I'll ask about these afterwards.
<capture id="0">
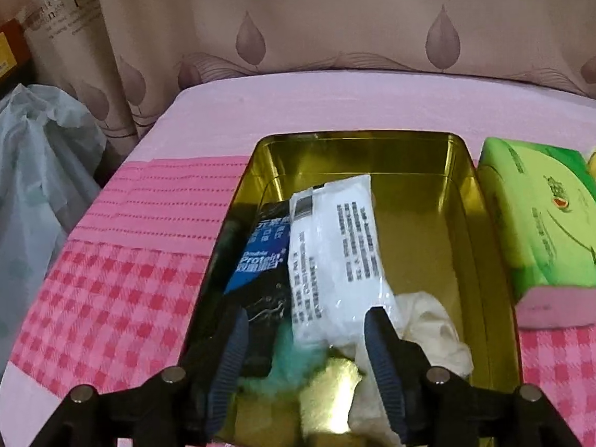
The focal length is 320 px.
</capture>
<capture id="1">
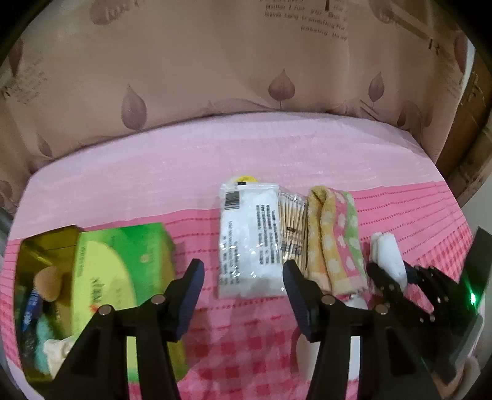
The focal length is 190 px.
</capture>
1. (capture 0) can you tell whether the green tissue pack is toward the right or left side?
right
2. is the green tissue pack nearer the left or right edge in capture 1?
left
